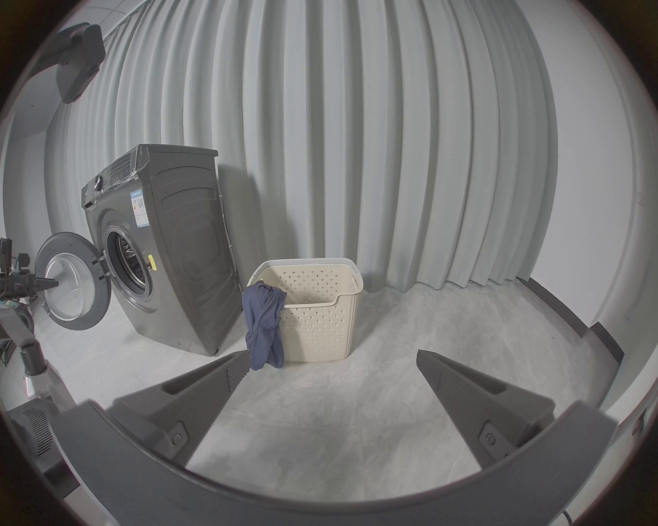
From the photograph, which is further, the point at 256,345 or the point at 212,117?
the point at 212,117

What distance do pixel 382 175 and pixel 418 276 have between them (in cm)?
70.3

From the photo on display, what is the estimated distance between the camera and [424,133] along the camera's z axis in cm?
67.7

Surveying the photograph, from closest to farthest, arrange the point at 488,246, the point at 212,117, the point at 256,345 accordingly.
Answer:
the point at 256,345
the point at 212,117
the point at 488,246

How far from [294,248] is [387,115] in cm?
84.1

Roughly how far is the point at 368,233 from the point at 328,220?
0.227 meters

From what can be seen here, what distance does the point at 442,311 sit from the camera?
2.991 feet

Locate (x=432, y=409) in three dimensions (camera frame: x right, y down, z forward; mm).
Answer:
(357, 511, 453)

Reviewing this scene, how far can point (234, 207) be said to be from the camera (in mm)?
859

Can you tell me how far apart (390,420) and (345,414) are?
0.152 meters

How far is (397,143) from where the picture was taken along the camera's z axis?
0.735 metres

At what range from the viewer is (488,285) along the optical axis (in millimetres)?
1111

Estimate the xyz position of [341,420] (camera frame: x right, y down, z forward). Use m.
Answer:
(0.039, 0.510, 0.460)

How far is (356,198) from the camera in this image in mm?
868

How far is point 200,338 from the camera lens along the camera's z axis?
581 mm

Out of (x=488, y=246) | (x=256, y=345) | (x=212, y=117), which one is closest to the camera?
(x=256, y=345)

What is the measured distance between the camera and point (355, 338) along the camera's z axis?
0.779 metres

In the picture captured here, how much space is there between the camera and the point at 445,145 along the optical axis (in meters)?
0.713

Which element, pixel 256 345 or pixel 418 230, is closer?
pixel 256 345

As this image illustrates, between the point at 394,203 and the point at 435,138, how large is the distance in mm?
410

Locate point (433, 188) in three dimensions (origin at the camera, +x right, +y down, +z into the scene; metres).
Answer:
(0.559, -0.402, 0.837)

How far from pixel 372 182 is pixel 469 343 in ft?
3.073

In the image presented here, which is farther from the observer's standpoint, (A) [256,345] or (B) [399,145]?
(B) [399,145]
